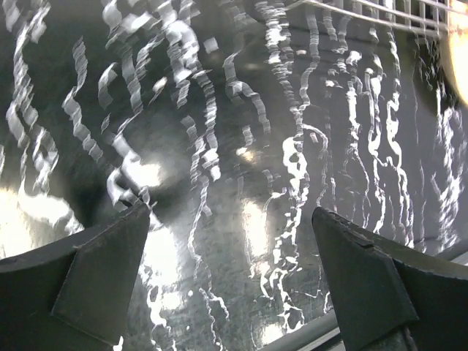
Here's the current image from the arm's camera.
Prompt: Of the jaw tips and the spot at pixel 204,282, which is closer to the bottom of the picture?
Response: The spot at pixel 204,282 is closer to the bottom edge than the jaw tips.

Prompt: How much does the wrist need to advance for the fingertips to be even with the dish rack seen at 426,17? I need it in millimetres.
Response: 348 mm more.

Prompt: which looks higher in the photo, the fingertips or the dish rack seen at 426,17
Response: In the photo, the dish rack seen at 426,17 appears higher than the fingertips.

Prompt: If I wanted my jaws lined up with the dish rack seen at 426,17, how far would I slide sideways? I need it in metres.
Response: Best guess: 0.269 m to the right.

